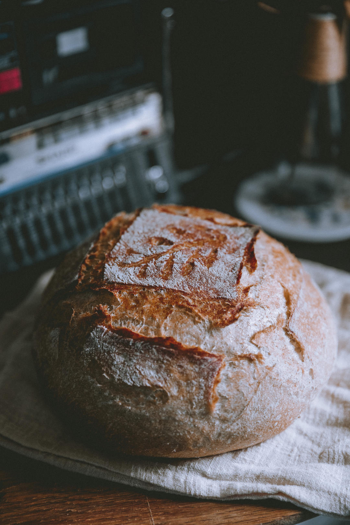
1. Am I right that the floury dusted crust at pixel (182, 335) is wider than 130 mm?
yep
